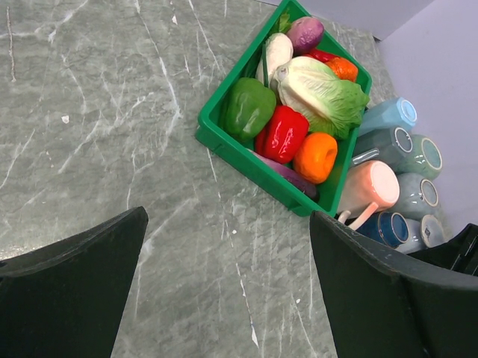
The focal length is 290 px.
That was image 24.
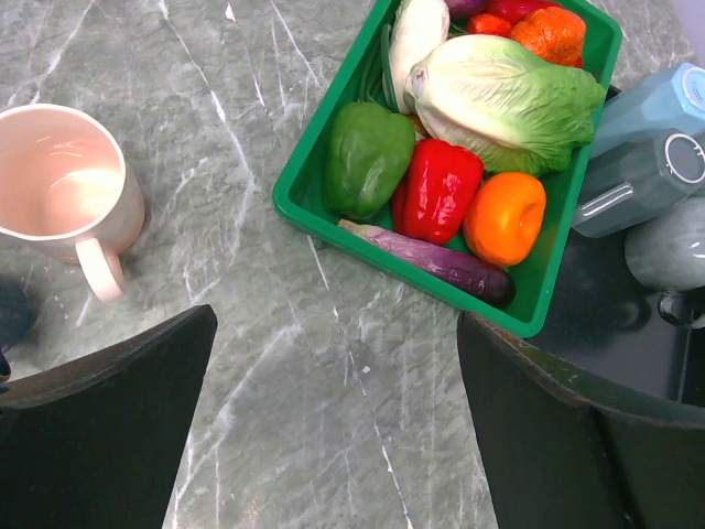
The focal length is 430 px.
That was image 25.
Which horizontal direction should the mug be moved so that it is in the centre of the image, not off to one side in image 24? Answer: left
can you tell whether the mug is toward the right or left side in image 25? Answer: left
